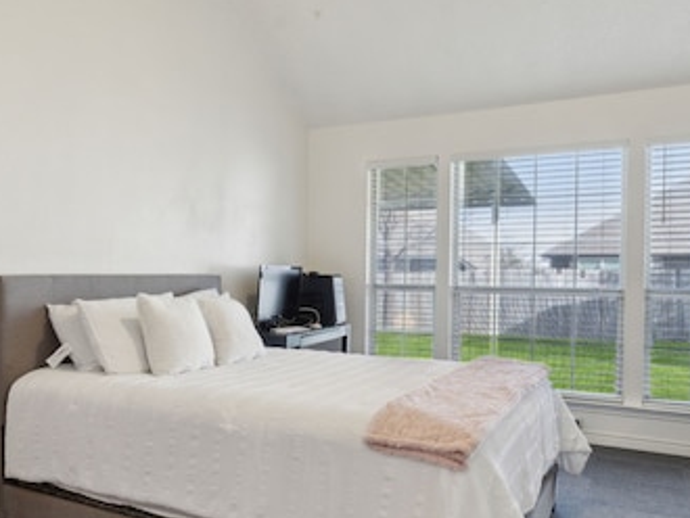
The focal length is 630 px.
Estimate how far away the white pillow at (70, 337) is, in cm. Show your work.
Edges: (60, 304), (85, 371)
Physical size ≈ 32.9 cm
Size in pixels = √((85 - 60)² + (371 - 304)²) = 72 px
Depth = focal length · physical size / size in pixels = 630 · 32.9 / 72 = 287.9 cm
